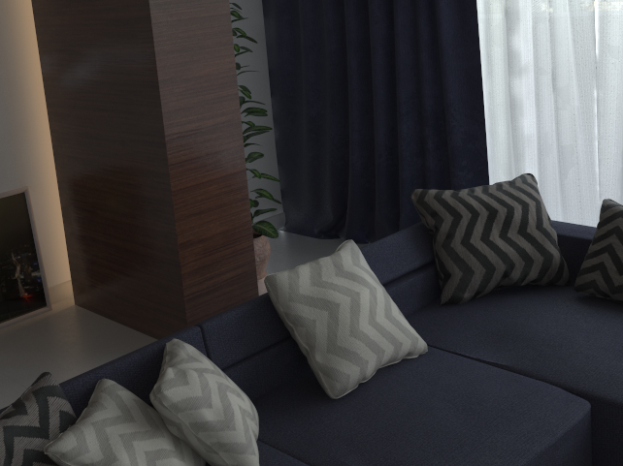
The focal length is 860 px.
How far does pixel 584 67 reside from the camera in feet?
13.6

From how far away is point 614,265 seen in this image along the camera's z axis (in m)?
3.43

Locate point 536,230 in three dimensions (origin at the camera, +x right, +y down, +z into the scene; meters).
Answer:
(0.93, -0.02, 3.63)

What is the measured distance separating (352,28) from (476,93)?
2.84 feet

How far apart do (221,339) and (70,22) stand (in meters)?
2.01

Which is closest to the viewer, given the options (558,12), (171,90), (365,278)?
(365,278)

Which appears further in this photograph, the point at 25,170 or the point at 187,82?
the point at 25,170

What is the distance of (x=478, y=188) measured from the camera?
3.71 m

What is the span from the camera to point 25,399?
2333 millimetres

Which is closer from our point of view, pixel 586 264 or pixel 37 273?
pixel 586 264

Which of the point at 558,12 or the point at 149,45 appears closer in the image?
the point at 149,45

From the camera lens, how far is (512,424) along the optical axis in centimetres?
272

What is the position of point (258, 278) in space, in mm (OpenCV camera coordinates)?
(-302, 256, 4929)

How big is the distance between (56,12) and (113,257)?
1.27 meters

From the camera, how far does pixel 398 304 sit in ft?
11.5

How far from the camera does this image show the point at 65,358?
412cm

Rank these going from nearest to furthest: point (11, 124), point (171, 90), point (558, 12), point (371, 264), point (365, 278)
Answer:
point (365, 278) → point (371, 264) → point (171, 90) → point (558, 12) → point (11, 124)

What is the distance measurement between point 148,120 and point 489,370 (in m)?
1.82

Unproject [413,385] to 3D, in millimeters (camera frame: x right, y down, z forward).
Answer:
(338, 501, 2959)

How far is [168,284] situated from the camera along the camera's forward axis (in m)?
4.06

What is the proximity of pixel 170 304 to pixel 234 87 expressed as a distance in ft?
3.52

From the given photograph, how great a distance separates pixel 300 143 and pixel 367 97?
68cm

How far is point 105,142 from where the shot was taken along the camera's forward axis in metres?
4.13
